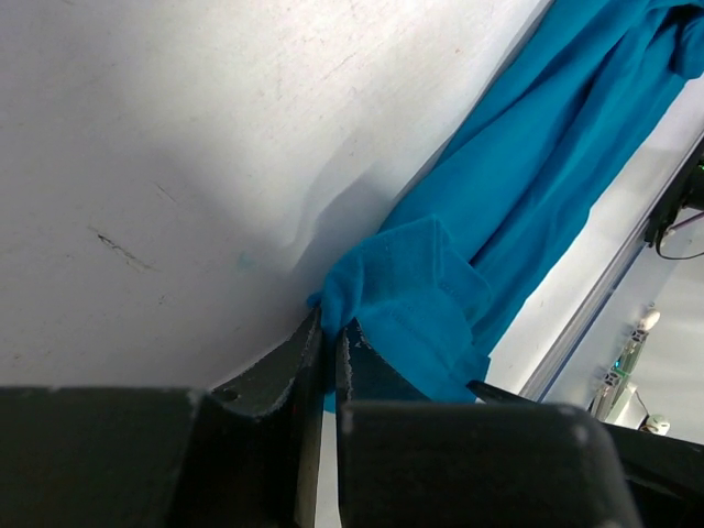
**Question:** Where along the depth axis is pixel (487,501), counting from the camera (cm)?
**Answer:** I'd estimate 2.9 cm.

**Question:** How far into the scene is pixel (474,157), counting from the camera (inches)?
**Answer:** The camera is 6.7 in from pixel (474,157).

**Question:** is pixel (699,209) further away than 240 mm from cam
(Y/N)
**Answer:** Y

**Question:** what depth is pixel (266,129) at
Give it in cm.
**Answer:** That's 11.0 cm.

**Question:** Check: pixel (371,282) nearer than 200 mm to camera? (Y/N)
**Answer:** Y

